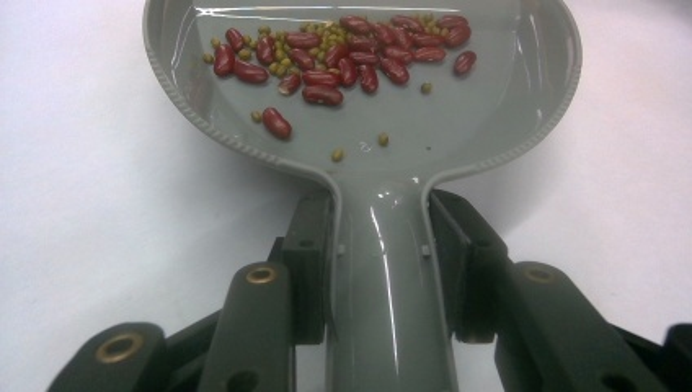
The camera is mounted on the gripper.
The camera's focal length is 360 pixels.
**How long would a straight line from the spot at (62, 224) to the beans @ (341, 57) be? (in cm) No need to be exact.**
14 cm

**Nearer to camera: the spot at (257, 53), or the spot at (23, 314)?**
the spot at (23, 314)

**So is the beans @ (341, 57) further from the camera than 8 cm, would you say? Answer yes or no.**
yes

